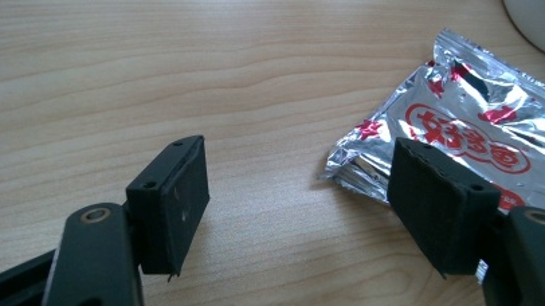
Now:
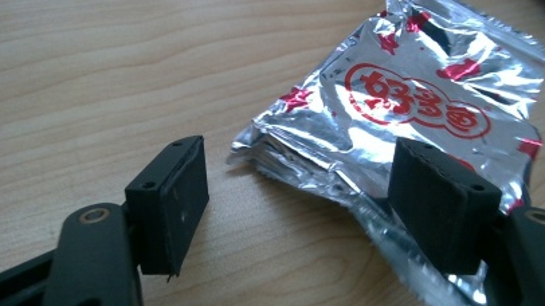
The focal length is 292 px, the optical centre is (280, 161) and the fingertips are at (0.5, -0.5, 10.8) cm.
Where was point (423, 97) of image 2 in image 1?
[470, 135]
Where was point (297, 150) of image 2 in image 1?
[383, 170]
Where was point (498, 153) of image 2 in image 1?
[541, 188]
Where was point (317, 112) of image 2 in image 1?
[386, 141]
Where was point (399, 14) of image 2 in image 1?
[444, 64]
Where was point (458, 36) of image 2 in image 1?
[496, 87]
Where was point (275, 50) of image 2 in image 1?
[345, 86]
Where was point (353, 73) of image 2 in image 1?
[411, 111]
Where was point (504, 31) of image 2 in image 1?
[535, 85]
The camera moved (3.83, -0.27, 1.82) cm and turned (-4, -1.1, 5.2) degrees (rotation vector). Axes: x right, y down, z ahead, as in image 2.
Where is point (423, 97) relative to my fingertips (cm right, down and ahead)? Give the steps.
Same point in image 1: (470, 135)
Lens distortion: small
Corrected for the turn = (470, 135) rotated by (4, 1.1, -5.2) degrees = (476, 96)
Shift in x = 476 - 423 = 53 px
Pixels from centre = 476 - 280 = 196 px
Depth = (focal length * move right - pixels from centre * move ahead) / shift = (292 * 3.83 - 196 * 1.82) / 53 = (1118.36 - 356.72) / 53 = 761.64 / 53 = 14.4 cm
Right of the camera = (x - centre x) * depth / focal length = (423 - 280) * 14.4 / 292 = 7.1 cm
Down from the camera = (y - centre y) * depth / focal length = (97 - 161) * 14.4 / 292 = -3.2 cm
From the fingertips = (right, down, depth) - fingertips = (7.1, -3.2, 14.4) - (0.5, -0.5, 10.8) = (6.6, -2.7, 3.6) cm
Would closing now pinch that exact spot? no
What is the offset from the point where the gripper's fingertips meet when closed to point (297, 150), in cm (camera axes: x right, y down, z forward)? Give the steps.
Same point in image 1: (383, 170)
Lens distortion: small
Corrected for the turn = (383, 170) rotated by (4, 1.1, -5.2) degrees = (389, 140)
Shift in x = 389 - 297 = 92 px
Pixels from centre = 389 - 280 = 109 px
Depth = (focal length * move right - pixels from centre * move ahead) / shift = (292 * 3.83 - 109 * 1.82) / 92 = (1118.36 - 198.38) / 92 = 919.98 / 92 = 10.0 cm
Right of the camera = (x - centre x) * depth / focal length = (297 - 280) * 10.0 / 292 = 0.6 cm
Down from the camera = (y - centre y) * depth / focal length = (150 - 161) * 10.0 / 292 = -0.4 cm
From the fingertips = (right, down, depth) - fingertips = (0.6, -0.4, 10.0) - (0.5, -0.5, 10.8) = (0.1, 0.1, -0.8) cm
Would closing now pinch that exact spot? yes
